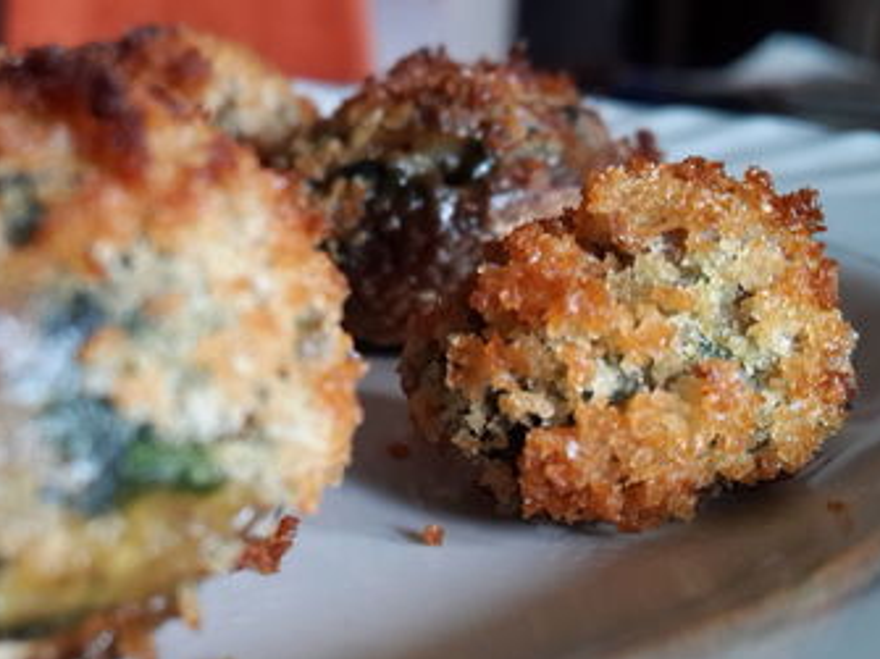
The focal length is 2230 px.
Question: Wider than 1 inch? I mean the breaded fried ball at (639, 347).
1) Yes
2) No
Answer: 1

Question: how far away is the breaded fried ball at (639, 347) from the camera in this shot
1) 17.8 inches
2) 8.2 inches
Answer: 2

